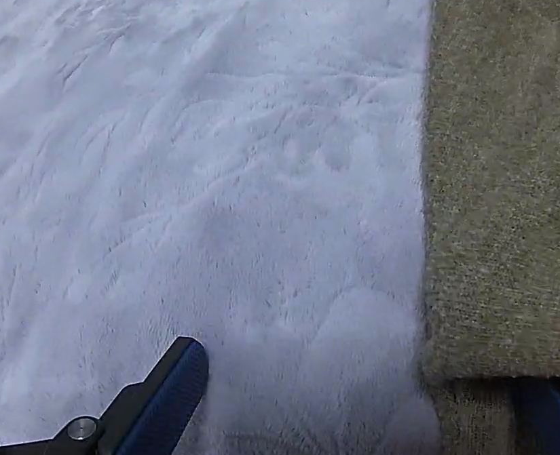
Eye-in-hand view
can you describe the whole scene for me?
a soft, fuzzy, pale lilac-grey fabric fills most of the view, with a few creases in its surface. along the right side is a coarser olive-brown fabric surface with a rounded lower corner. a dark gripper finger with a round metal fastener pokes in at the bottom left.
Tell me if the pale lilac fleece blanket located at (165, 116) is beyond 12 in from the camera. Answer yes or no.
No.
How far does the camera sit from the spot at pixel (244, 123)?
That's 5.7 in.
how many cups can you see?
none at all
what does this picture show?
a close view of a fluffy pale fabric next to an olive-brown textile surface, with part of a dark gripper at the bottom.
